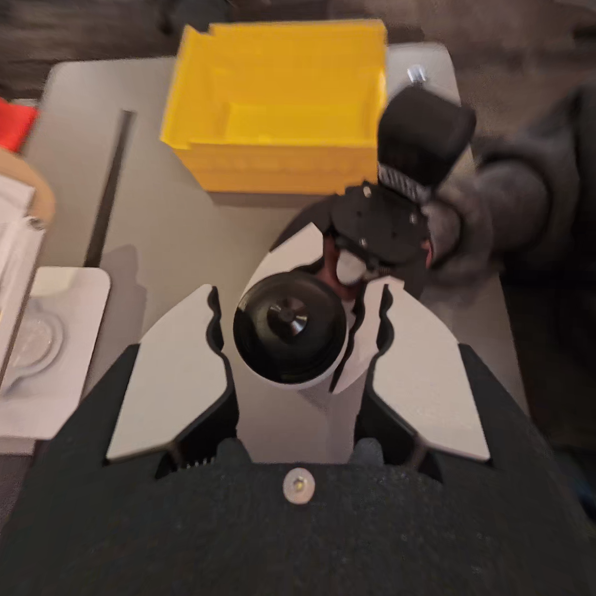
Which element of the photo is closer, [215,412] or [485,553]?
[485,553]

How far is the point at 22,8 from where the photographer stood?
171.1 cm

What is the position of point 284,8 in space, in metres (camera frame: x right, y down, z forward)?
(-0.061, -1.325, 1.235)

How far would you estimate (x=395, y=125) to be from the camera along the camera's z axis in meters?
0.128

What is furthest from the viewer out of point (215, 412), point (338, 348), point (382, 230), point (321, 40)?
point (321, 40)

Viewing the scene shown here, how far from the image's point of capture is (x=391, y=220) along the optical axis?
0.198 m

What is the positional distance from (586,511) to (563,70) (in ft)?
6.642

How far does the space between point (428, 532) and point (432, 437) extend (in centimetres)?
2.1

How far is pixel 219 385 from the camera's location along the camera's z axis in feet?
0.239

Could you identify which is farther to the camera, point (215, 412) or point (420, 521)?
point (215, 412)

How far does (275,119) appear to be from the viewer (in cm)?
46.3

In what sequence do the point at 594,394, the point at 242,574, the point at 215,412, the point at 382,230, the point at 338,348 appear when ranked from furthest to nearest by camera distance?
the point at 594,394 > the point at 382,230 > the point at 338,348 > the point at 215,412 > the point at 242,574

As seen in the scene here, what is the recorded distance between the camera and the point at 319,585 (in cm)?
3.7

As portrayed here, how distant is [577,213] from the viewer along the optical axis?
31.8cm

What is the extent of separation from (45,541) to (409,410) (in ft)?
0.248

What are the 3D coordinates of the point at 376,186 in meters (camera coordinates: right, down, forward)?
(0.062, -0.087, 0.207)

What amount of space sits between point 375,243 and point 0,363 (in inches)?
12.82

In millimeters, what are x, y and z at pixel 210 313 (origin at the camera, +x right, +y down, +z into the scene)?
(-33, 6, 101)

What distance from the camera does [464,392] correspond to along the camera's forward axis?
0.069 meters

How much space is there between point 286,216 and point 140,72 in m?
0.429

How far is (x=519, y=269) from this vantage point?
1.216ft

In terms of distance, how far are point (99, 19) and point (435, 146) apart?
2.551 metres
